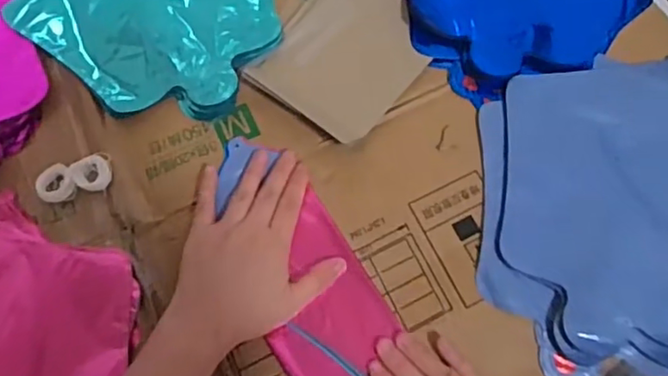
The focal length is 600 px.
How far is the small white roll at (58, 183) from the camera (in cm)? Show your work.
Edge pixels: (34, 183), (76, 183)
Physical size ≈ 3.3 cm
Apparent size = 76 - 34 = 42 px
Depth = focal length · physical size / apparent size = 600 · 3.3 / 42 = 47.1 cm
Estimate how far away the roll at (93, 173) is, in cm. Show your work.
Edge pixels: (69, 172), (112, 172)
Physical size ≈ 3.5 cm
Apparent size = 112 - 69 = 43 px
Depth = focal length · physical size / apparent size = 600 · 3.5 / 43 = 48.8 cm
